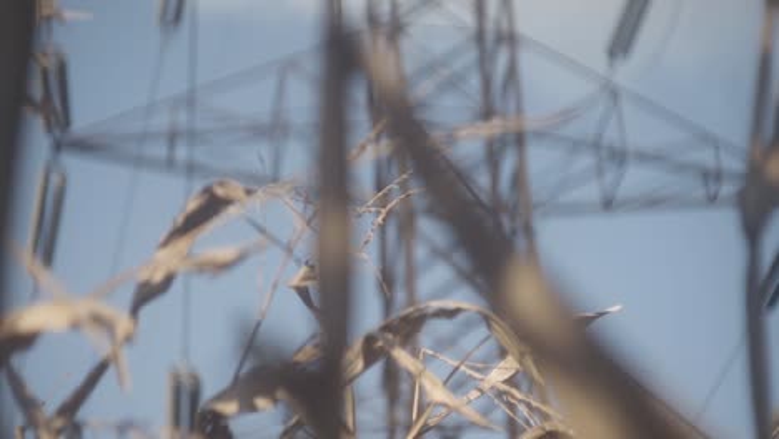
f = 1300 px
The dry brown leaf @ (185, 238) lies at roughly one hundred sixty-eight centimetres from the camera.
